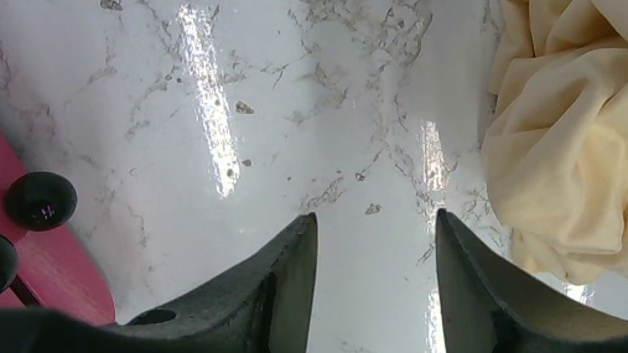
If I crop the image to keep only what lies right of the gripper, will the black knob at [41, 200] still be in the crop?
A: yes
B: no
B
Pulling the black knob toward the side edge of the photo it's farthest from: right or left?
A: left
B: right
B
